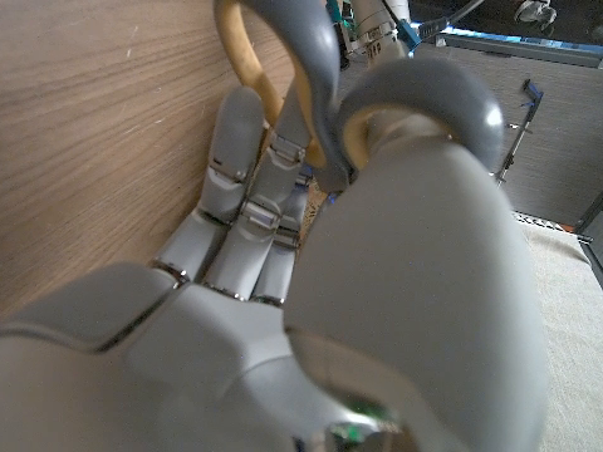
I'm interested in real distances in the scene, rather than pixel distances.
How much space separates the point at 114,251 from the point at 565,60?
6.689 feet

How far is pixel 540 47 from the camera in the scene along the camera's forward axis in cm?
140.6

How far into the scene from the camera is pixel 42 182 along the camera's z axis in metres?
0.186

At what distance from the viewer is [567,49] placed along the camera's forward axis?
1374 millimetres

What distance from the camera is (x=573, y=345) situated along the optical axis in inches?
23.70

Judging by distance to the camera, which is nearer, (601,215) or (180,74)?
(180,74)

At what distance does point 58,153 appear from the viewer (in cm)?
19.1

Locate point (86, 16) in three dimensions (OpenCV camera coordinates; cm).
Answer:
(-13.9, -12.5, 18.9)

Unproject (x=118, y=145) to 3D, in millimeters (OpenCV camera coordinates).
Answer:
(-146, -60, 230)

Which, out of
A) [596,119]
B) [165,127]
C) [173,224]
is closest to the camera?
[165,127]

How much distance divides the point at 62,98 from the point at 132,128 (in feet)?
0.178

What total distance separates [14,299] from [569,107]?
7.071 ft

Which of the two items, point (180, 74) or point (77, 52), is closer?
point (77, 52)

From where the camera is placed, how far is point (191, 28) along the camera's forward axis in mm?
274

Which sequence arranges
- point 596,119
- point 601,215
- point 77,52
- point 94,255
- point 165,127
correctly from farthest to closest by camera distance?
1. point 601,215
2. point 596,119
3. point 165,127
4. point 94,255
5. point 77,52

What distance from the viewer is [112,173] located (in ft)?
0.759

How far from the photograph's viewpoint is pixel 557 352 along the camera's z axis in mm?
590

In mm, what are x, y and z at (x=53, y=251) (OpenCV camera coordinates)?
(-175, 17, 202)

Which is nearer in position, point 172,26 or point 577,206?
point 172,26

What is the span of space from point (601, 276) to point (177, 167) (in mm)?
2236

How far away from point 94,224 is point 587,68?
2.094 meters

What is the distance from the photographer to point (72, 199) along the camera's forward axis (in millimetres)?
206

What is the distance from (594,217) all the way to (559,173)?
1.254ft
